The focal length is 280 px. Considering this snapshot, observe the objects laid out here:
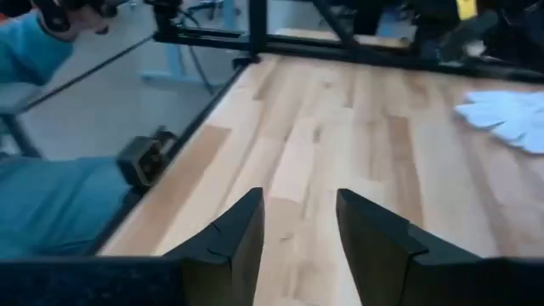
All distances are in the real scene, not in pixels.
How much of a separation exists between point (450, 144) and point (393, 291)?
0.412 m

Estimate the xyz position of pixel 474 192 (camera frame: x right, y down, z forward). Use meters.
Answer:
(0.243, 0.046, 0.334)

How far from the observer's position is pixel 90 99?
6.689ft

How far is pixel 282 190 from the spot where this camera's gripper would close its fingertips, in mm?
229

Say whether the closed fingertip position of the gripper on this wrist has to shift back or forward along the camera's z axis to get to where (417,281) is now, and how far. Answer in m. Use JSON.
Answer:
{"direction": "back", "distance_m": 0.054}

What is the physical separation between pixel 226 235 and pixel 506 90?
2.145 ft

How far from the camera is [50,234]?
411 mm

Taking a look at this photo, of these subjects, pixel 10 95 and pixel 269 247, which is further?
pixel 10 95

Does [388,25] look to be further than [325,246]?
Yes

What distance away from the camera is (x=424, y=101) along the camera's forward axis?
0.493 metres

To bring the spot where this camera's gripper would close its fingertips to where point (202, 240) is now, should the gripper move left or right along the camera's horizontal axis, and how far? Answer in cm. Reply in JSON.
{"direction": "left", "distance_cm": 2.8}

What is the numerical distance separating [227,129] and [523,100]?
1.639 feet

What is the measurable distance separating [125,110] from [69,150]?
448 mm

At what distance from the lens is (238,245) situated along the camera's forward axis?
0.062m

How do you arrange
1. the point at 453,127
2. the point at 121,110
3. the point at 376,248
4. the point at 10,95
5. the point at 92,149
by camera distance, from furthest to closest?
the point at 121,110 → the point at 92,149 → the point at 10,95 → the point at 453,127 → the point at 376,248

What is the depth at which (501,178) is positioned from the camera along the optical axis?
13.80 inches

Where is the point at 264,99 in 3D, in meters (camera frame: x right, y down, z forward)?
(-0.020, -0.102, 0.501)

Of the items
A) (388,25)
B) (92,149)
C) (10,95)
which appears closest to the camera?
(10,95)

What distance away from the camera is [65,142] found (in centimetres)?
165.9

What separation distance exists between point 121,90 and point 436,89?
224.0cm

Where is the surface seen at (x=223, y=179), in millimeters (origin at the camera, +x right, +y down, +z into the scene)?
(-66, 31, 351)

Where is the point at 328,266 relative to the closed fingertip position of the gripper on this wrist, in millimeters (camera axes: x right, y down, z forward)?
(40, 89, 156)

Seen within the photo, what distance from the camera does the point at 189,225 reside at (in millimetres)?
299

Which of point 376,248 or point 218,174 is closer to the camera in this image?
point 376,248

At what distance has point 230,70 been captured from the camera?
625 millimetres

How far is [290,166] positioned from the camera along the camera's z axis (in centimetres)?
36.9

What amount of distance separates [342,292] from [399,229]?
0.676 ft
